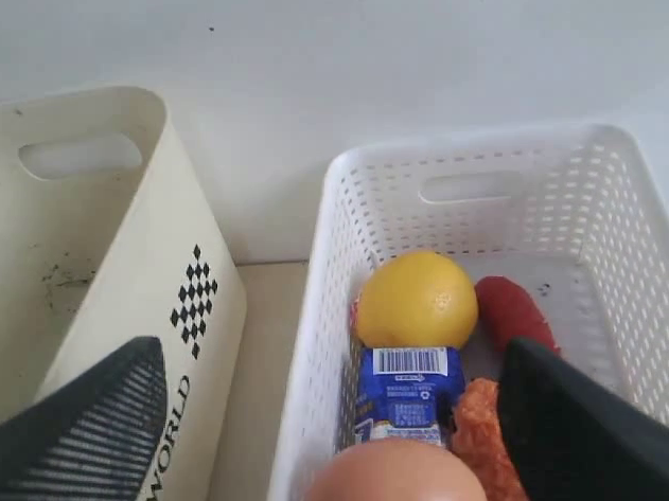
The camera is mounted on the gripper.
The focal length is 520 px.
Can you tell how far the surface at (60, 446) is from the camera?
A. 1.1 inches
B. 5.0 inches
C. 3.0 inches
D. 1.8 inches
C
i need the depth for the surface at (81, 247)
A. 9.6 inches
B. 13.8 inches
B
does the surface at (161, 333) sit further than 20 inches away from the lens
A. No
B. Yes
A
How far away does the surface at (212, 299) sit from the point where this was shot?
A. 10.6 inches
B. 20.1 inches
A
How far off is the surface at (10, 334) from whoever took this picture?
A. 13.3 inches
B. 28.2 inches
A
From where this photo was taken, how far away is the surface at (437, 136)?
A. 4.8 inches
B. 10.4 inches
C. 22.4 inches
B
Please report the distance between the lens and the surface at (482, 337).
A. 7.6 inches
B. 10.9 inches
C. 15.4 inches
B
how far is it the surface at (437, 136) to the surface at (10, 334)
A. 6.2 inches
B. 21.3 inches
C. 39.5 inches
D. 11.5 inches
D
